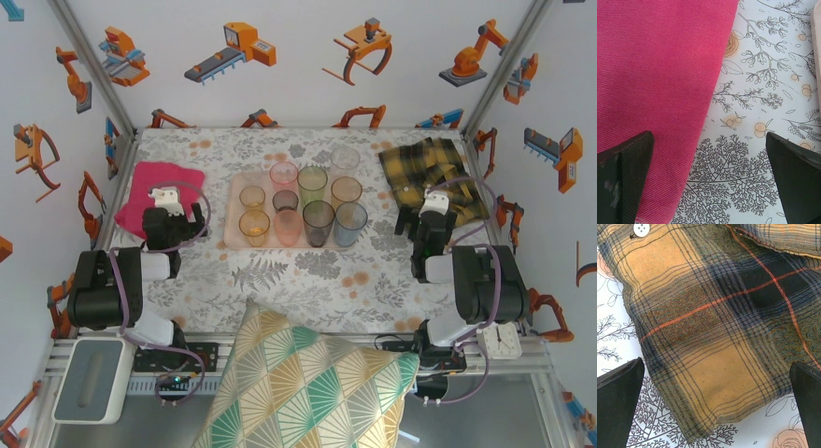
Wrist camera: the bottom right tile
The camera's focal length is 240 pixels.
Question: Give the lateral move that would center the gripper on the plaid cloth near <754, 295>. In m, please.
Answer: 0.025 metres to the right

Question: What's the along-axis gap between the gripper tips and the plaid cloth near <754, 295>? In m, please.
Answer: around 0.040 metres

